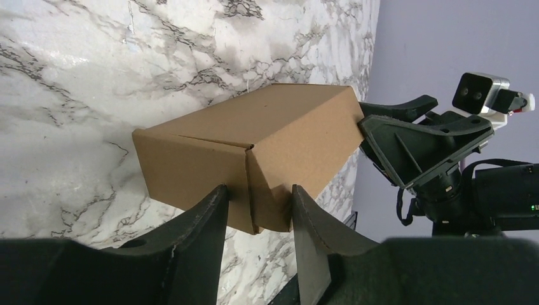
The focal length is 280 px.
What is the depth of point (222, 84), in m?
0.244
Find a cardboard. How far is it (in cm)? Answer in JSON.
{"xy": [272, 140], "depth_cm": 14.8}
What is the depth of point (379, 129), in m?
0.252
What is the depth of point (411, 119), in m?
0.311
